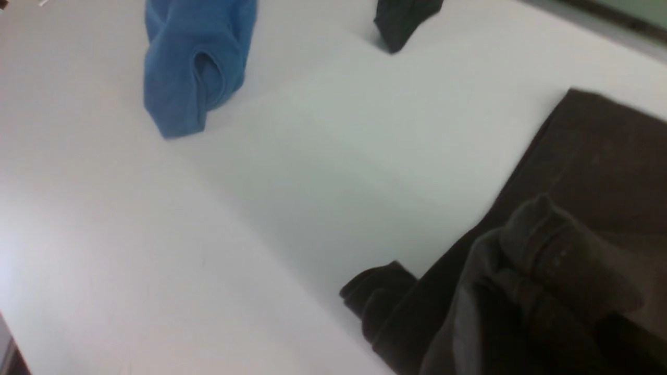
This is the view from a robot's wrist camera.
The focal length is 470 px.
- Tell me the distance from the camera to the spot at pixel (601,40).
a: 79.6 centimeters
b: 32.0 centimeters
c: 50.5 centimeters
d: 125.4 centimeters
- b
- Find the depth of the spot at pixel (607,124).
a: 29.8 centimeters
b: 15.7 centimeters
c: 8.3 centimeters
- a
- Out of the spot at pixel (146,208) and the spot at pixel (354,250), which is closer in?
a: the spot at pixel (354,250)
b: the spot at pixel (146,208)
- a
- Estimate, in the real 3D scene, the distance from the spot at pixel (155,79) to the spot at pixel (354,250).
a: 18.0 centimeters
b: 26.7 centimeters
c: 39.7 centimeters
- b
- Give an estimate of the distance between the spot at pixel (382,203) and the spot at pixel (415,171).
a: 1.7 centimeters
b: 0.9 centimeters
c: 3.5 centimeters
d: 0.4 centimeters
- c
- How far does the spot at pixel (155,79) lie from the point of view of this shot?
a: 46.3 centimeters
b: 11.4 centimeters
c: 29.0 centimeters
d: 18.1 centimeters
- a
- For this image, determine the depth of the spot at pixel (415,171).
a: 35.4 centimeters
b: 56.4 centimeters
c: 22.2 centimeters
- a
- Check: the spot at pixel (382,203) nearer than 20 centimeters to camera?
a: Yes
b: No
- b
